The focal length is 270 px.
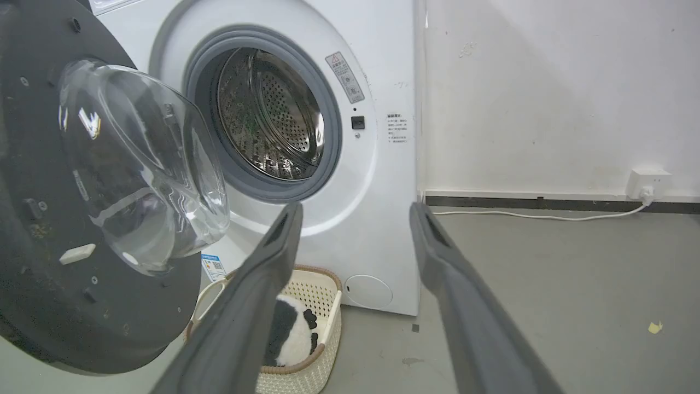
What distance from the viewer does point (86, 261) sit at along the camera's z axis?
0.744 feet

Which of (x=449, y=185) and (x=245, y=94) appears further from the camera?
(x=449, y=185)

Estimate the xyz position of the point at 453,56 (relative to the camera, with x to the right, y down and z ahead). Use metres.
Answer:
(0.317, -0.420, 0.815)

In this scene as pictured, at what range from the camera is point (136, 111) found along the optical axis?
318 mm

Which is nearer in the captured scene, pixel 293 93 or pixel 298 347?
pixel 298 347

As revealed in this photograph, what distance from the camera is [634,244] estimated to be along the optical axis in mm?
751

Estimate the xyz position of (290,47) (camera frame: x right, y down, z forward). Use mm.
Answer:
(-94, -235, 429)

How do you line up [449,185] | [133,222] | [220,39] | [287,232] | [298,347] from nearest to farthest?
[287,232]
[133,222]
[220,39]
[298,347]
[449,185]

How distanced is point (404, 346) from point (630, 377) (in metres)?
0.428

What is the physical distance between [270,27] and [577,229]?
1030 mm

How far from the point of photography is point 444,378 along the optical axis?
528 mm

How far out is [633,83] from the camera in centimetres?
71.5

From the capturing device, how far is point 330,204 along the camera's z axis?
1.824 ft

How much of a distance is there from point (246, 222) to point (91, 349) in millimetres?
426

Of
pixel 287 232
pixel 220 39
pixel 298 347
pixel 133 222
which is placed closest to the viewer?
pixel 287 232

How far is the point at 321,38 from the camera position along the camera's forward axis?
16.10 inches

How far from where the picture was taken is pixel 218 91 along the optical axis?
598mm

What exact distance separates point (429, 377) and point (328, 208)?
398 mm

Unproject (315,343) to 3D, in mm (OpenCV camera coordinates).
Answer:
(-74, 326, 584)

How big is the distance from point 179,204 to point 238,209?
317 millimetres

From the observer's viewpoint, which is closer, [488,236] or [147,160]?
[147,160]

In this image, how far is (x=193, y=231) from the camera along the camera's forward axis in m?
0.344

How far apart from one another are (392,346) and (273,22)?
677 mm
